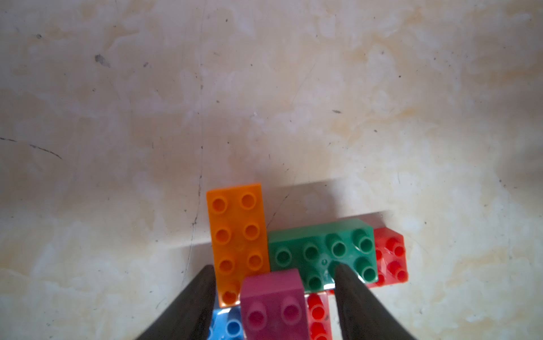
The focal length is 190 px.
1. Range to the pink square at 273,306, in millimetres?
Roughly 88 millimetres.
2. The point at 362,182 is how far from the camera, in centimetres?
I'd estimate 15.2 centimetres.
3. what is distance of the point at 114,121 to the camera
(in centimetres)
About 14.1 centimetres.
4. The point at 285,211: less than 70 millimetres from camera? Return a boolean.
False
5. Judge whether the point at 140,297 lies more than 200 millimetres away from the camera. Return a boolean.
False
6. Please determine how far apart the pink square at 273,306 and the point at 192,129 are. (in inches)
About 4.8 inches.
